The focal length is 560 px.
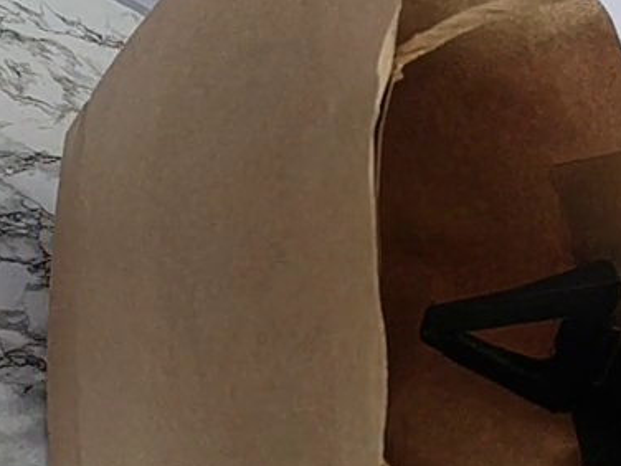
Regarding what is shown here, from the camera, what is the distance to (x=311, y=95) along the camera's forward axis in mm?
110

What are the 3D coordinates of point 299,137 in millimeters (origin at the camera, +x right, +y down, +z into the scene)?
(-2, -19, 111)

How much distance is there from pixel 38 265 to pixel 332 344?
338 mm

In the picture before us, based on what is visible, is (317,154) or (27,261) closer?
(317,154)

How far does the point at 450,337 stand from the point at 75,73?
1.379ft

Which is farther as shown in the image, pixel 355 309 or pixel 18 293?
pixel 18 293

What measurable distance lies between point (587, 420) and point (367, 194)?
16.1 centimetres

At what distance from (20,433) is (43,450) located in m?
0.019

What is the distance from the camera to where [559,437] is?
0.205m

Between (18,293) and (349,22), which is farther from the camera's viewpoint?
(18,293)

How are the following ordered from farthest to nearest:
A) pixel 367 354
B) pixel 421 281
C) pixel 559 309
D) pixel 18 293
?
pixel 18 293
pixel 421 281
pixel 559 309
pixel 367 354

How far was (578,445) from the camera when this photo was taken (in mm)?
198

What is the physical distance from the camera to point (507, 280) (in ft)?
0.715

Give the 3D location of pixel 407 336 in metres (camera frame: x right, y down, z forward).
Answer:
(0.041, 0.044, 0.234)

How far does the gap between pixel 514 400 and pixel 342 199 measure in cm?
16.2

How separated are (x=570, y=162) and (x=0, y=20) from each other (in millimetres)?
464

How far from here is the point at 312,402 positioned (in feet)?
0.329

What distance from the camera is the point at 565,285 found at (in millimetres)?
190

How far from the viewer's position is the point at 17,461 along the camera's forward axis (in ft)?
0.975

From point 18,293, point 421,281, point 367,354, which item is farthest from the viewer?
point 18,293

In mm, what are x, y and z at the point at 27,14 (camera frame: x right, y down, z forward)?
(-265, -198, 444)

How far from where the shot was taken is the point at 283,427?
10.6 centimetres

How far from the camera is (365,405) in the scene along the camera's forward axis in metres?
0.090
